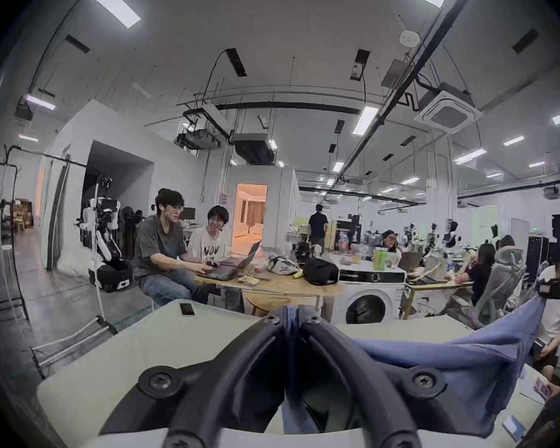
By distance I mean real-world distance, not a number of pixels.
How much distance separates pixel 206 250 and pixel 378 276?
1547 mm

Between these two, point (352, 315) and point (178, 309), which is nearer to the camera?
point (178, 309)

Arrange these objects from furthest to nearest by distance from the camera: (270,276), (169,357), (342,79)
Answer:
1. (342,79)
2. (270,276)
3. (169,357)

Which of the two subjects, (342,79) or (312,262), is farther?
(342,79)

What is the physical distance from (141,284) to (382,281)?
1912 mm

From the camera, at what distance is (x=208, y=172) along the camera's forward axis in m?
5.78

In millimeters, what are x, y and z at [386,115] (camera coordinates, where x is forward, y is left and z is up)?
(3027, -2252, 2354)

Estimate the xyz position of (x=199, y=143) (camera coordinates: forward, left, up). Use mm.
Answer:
(5112, 2584, 2557)

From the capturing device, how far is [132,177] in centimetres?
379.7

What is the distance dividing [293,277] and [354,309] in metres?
0.57

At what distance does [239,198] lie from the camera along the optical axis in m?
6.51

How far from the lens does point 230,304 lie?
5.004 feet

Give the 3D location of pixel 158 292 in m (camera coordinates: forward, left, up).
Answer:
(1.093, 0.900, -0.494)

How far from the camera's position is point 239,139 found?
4799 millimetres

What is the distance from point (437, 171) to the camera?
4727 mm

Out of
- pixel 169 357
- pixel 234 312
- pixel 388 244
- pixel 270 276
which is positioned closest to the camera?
pixel 169 357

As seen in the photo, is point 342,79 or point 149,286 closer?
point 149,286

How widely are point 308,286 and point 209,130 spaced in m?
5.68

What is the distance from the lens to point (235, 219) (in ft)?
21.04

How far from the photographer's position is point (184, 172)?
16.586 ft

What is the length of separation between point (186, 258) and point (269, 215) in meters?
4.87

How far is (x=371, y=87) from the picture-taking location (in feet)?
12.30

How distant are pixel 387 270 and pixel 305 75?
5.17m
